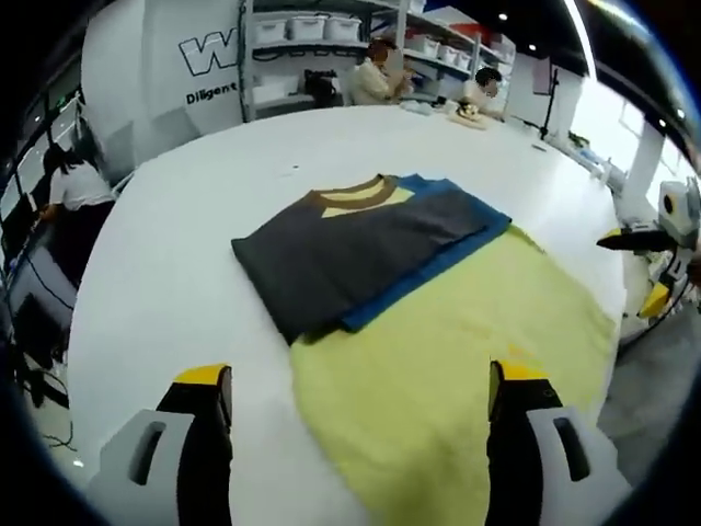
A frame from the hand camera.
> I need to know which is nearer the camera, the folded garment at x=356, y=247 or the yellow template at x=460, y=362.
It looks like the yellow template is nearer.
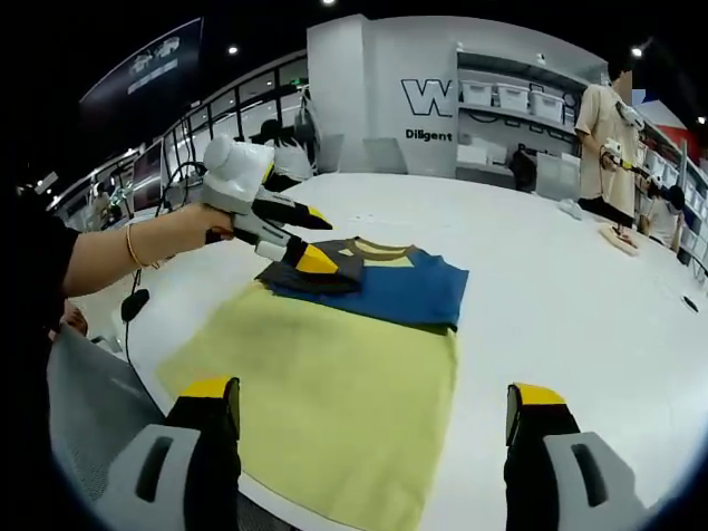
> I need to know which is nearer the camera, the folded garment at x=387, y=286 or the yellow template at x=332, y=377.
It looks like the yellow template is nearer.
